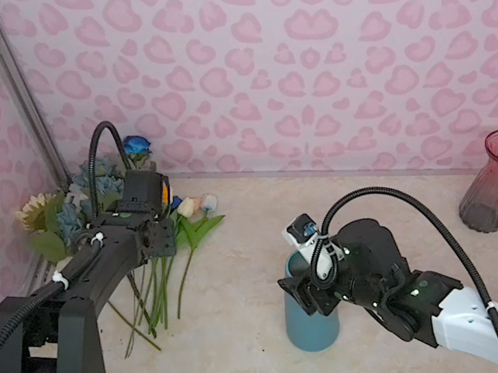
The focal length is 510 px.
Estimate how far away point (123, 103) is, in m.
1.102
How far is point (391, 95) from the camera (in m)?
1.102
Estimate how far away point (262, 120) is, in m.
1.145
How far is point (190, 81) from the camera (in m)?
1.066
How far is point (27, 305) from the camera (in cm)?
50.3
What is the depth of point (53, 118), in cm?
113.7
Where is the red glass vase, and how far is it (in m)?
(486, 203), 1.062 m
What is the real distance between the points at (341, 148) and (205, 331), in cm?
53.2
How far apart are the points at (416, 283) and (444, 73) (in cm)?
59.9
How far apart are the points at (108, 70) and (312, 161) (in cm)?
49.6
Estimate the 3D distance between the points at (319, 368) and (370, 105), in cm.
57.0
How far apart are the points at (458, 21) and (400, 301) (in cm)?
63.2
